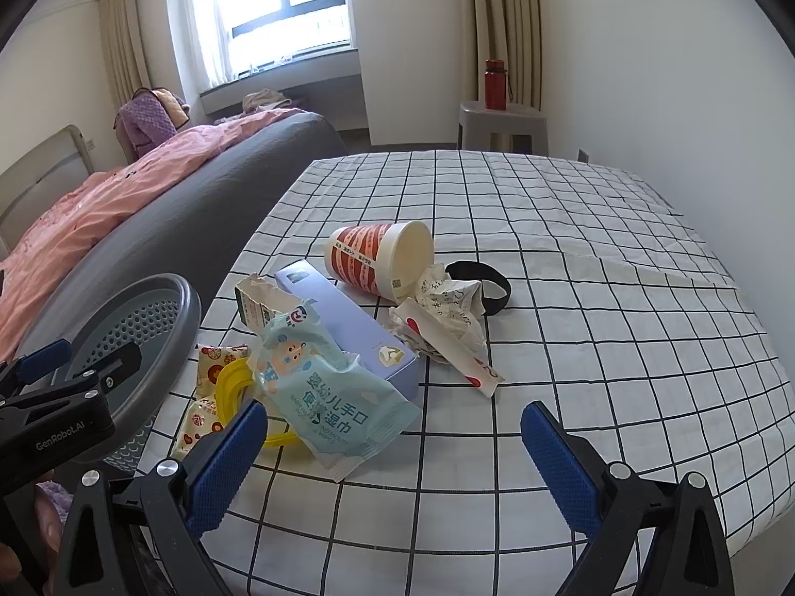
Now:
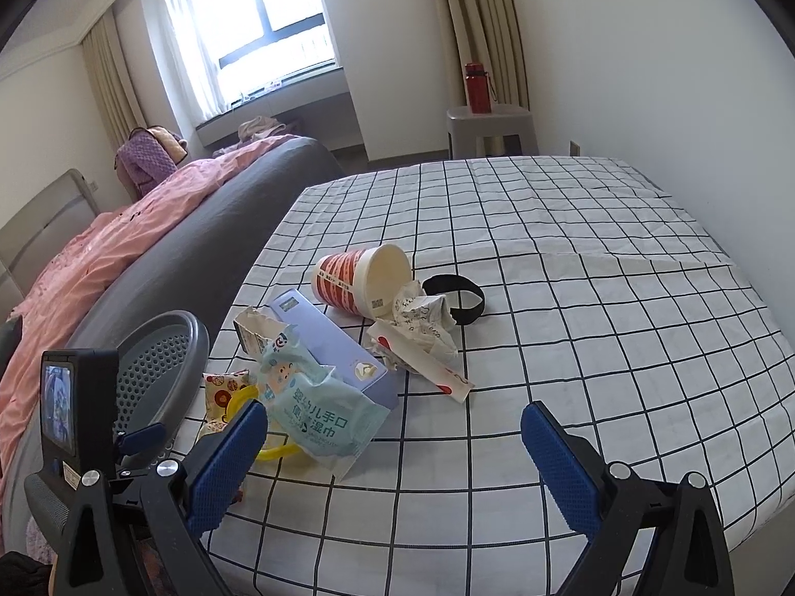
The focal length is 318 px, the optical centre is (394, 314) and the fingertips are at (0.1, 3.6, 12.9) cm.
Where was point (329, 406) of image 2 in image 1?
[352, 398]
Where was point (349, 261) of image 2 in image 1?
[372, 235]
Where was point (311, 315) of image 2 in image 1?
[324, 289]
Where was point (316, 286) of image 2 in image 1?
[330, 258]
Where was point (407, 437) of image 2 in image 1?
[428, 431]
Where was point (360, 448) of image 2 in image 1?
[375, 448]
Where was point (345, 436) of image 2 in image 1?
[360, 434]
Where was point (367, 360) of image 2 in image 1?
[393, 344]
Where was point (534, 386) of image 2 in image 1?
[560, 385]
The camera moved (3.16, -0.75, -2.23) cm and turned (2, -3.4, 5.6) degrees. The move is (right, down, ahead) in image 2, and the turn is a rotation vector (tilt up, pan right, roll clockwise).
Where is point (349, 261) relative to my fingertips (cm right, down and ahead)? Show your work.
Same point in image 1: (372, 235)
Lens distortion: small
Without the rotation = (372, 235) rotated by (-2, 3.4, -5.6) degrees = (384, 248)
Parallax in x = 384 - 349 = 35 px
Pixels from centre = 384 - 394 = -10 px
Depth = (focal length · move right - pixels from centre · move ahead) / parallax = (318 · 3.16 - (-10) · (-2.23)) / 35 = (1004.88 - 22.3) / 35 = 982.58 / 35 = 28.1 cm
Right of the camera ≈ -4.1 cm
Down from the camera ≈ -4.7 cm
Offset = (right, down, depth) - fingertips = (-4.1, -4.7, 28.1) - (0.1, 3.6, 12.9) = (-4.2, -8.3, 15.2) cm
Would closing now pinch that exact spot? no
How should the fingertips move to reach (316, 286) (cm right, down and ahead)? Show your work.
Same point in image 1: (330, 258)
Lens distortion: small
Without the rotation = (330, 258) rotated by (-2, 3.4, -5.6) degrees = (345, 275)
Parallax in x = 345 - 316 = 29 px
Pixels from centre = 345 - 394 = -49 px
Depth = (focal length · move right - pixels from centre · move ahead) / parallax = (318 · 3.16 - (-49) · (-2.23)) / 29 = (1004.88 - 109.27) / 29 = 895.61 / 29 = 30.9 cm
Right of the camera ≈ -7.8 cm
Down from the camera ≈ -2.8 cm
Offset = (right, down, depth) - fingertips = (-7.8, -2.8, 30.9) - (0.1, 3.6, 12.9) = (-7.9, -6.4, 18.0) cm
Would closing now pinch that exact spot? no
